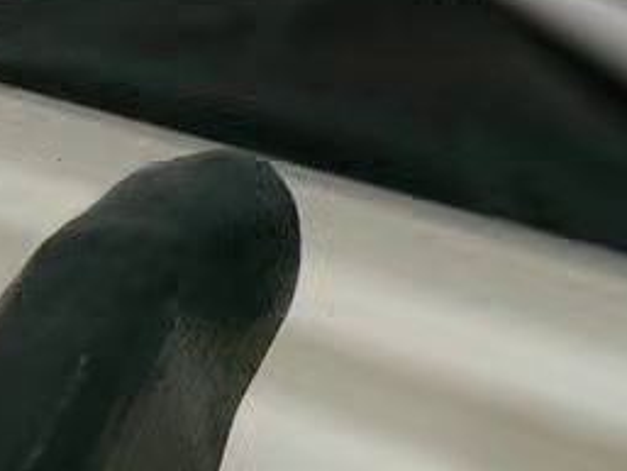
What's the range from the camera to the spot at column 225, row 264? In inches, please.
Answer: Around 3.4 in.
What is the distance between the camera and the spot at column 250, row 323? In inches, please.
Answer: Around 3.6 in.
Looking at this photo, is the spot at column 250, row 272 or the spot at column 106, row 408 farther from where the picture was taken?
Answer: The spot at column 250, row 272.
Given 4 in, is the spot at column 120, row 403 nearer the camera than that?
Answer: Yes.
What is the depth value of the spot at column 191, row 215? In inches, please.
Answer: Around 3.3 in.
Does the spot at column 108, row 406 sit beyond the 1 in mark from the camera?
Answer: Yes.
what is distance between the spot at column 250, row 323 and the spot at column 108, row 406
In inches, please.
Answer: Around 1.1 in.
